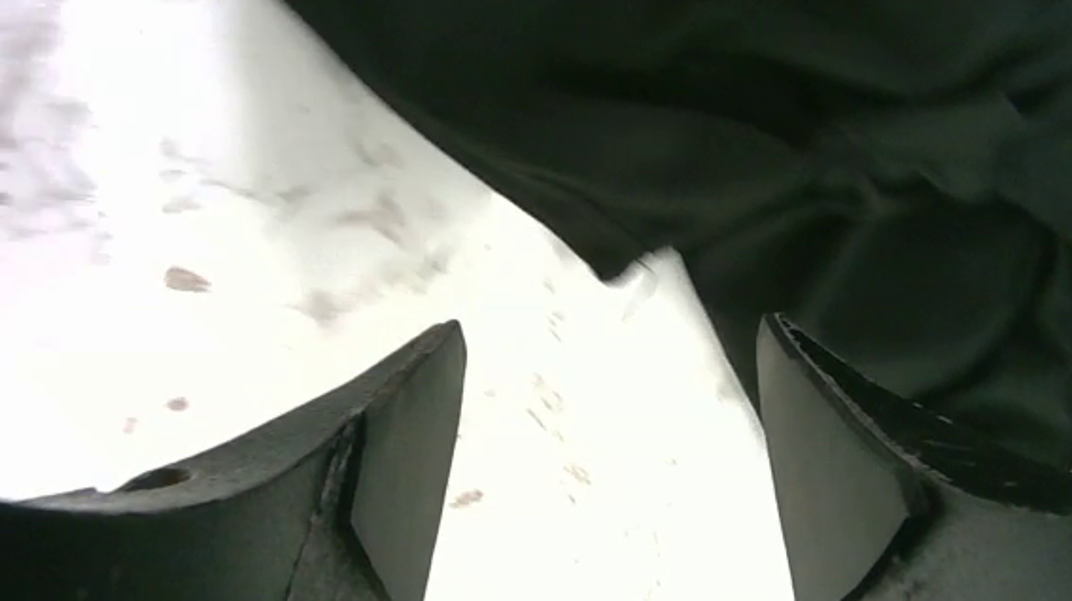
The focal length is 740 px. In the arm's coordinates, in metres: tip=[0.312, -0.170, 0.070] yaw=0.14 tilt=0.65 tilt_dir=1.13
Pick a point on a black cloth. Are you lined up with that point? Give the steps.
Black cloth: pixel (787, 38)
Going straight down, the gripper lands at: (523, 246)
Gap right in the picture ≈ 0.065 m
Gap up in the picture ≈ 0.054 m
Picture right, in the arm's axes = (cos(yaw), sin(yaw)) = (cos(0.14), sin(0.14)) = (0.990, 0.140)
Picture up, in the arm's axes = (-sin(yaw), cos(yaw)) = (-0.140, 0.990)
Move = gap right * picture right + gap up * picture up = 0.065 * (0.990, 0.140) + 0.054 * (-0.140, 0.990) = (0.057, 0.063) m
Target = tip + move = (0.312, -0.170) + (0.057, 0.063) = (0.369, -0.107) m
Length of the move = sqrt(0.057^2 + 0.063^2) = 0.085 m
Lined up (within 0.02 m)? 0.085 >= 0.02, so no
